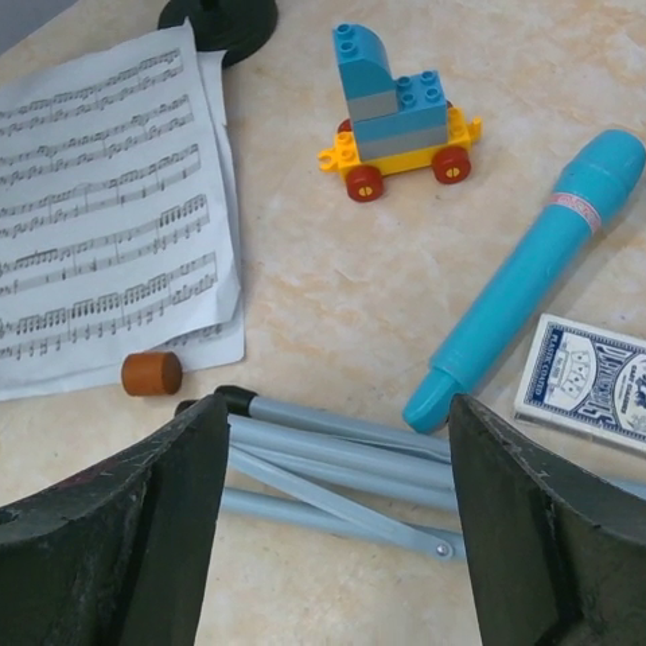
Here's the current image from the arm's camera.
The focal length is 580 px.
On the screen, to get to the blue microphone at pixel 530,276, which vertical direction does the folded tripod legs at pixel 350,463 need to take?
A. up
B. down

A

Does the blue microphone at pixel 530,276 appear to the left or to the right of the folded tripod legs at pixel 350,463 in the frame?
A. right
B. left

A

Quick one: in the image, is the folded tripod legs at pixel 350,463 right of the card deck at pixel 606,382 or left of it?
A. right
B. left

B

For moving the card deck at pixel 606,382 to the blue microphone at pixel 530,276, state the direction in the image: up or down.
A. down
B. up

B

